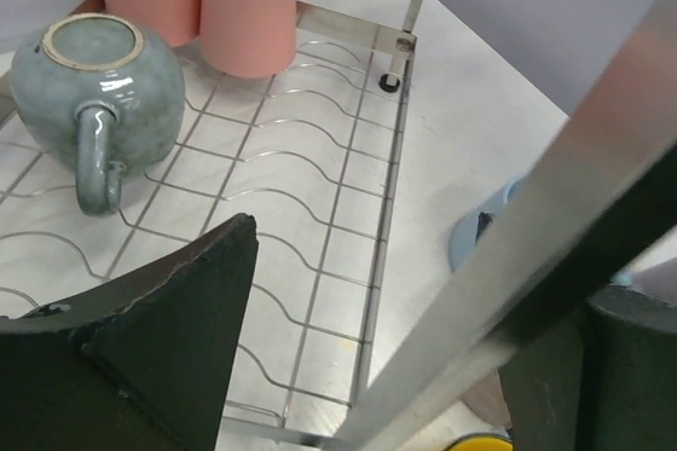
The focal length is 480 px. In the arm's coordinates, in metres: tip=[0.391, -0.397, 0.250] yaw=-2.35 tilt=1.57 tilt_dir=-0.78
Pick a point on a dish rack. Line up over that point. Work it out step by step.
Dish rack: pixel (293, 149)
Where the gripper would land: (265, 397)
Offset right in the image ≈ -0.007 m, after correcting for the viewing angle (in raw pixels, the point is right of the landing spot)
Offset up in the image ≈ 0.211 m
Image right, in the arm's axes = (cos(yaw), sin(yaw)) = (cos(-2.35), sin(-2.35)) = (-0.703, -0.711)
Image up, in the arm's axes = (-sin(yaw), cos(yaw)) = (0.711, -0.703)
Move = offset right * image right + offset up * image up = -0.007 * (-0.703, -0.711) + 0.211 * (0.711, -0.703) = (0.155, -0.143) m
New position = tip + move = (0.391, -0.397) + (0.155, -0.143) = (0.546, -0.540) m
Distance to move = sqrt(0.155^2 + (-0.143)^2) = 0.211 m
Lined up to begin with (within 0.02 m)? 0.211 >= 0.02, so no
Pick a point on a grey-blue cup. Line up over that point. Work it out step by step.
Grey-blue cup: pixel (97, 85)
Where the gripper would land: (265, 397)
Offset right in the image ≈ -0.129 m
Offset up in the image ≈ 0.114 m
Image right, in the arm's axes = (cos(yaw), sin(yaw)) = (cos(-2.35), sin(-2.35)) = (-0.703, -0.711)
Image up, in the arm's axes = (-sin(yaw), cos(yaw)) = (0.711, -0.703)
Move = offset right * image right + offset up * image up = -0.129 * (-0.703, -0.711) + 0.114 * (0.711, -0.703) = (0.172, 0.012) m
New position = tip + move = (0.391, -0.397) + (0.172, 0.012) = (0.563, -0.385) m
Distance to move = sqrt(0.172^2 + 0.012^2) = 0.172 m
Lined up to begin with (within 0.02 m)? 0.172 >= 0.02, so no
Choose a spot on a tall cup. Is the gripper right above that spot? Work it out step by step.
Tall cup: pixel (248, 9)
Where the gripper would land: (265, 397)
Offset right in the image ≈ -0.068 m
Offset up in the image ≈ 0.249 m
Image right, in the arm's axes = (cos(yaw), sin(yaw)) = (cos(-2.35), sin(-2.35)) = (-0.703, -0.711)
Image up, in the arm's axes = (-sin(yaw), cos(yaw)) = (0.711, -0.703)
Move = offset right * image right + offset up * image up = -0.068 * (-0.703, -0.711) + 0.249 * (0.711, -0.703) = (0.225, -0.127) m
New position = tip + move = (0.391, -0.397) + (0.225, -0.127) = (0.616, -0.524) m
Distance to move = sqrt(0.225^2 + (-0.127)^2) = 0.258 m
Lined up (within 0.02 m)? 0.258 >= 0.02, so no
